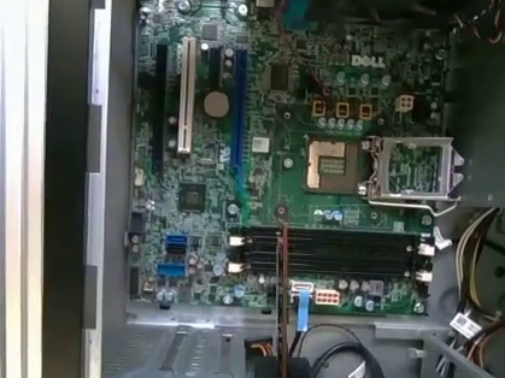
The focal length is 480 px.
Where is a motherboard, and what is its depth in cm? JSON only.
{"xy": [307, 129], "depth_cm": 37.6}
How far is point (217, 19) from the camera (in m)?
0.367
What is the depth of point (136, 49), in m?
0.373
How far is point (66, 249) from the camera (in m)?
0.226
